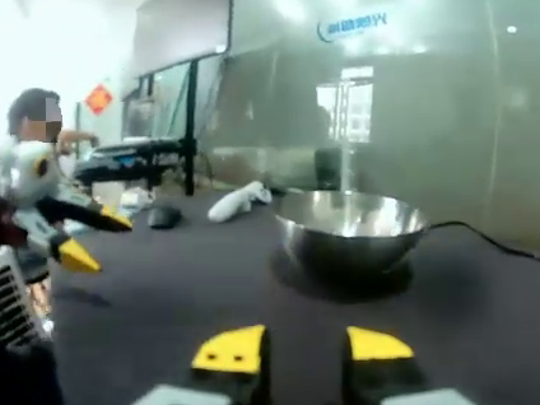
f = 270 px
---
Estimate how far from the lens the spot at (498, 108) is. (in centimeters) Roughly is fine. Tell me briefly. Around 38 cm.
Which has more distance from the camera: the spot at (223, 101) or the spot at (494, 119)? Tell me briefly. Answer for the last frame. It's the spot at (223, 101).
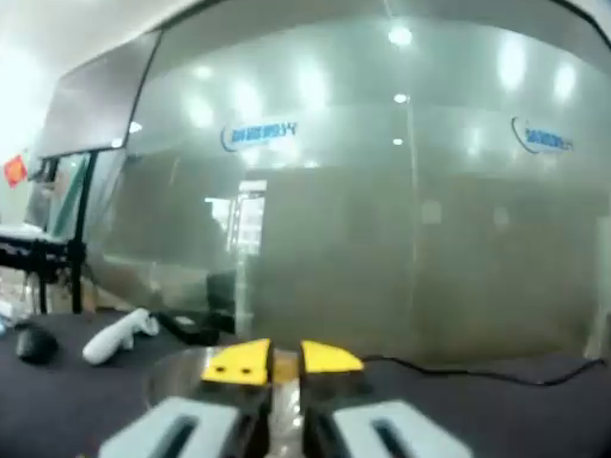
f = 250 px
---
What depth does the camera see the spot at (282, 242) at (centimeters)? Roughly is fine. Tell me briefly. Roughly 60 cm.
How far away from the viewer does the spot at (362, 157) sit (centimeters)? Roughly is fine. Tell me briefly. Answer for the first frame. It's about 70 cm away.
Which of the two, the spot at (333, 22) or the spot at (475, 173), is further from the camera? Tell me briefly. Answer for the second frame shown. the spot at (333, 22)
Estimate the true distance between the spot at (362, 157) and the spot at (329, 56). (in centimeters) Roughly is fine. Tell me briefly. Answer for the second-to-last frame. 33 cm or so.
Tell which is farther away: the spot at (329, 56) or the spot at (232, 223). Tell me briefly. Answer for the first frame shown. The more distant is the spot at (329, 56).
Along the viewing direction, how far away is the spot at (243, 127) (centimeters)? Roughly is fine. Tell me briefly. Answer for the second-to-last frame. Roughly 108 cm.
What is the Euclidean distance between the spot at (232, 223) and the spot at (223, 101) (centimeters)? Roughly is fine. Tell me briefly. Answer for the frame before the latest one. About 83 cm apart.
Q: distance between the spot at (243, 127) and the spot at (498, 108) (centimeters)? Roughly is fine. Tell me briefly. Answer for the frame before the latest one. About 92 cm, straight-line.
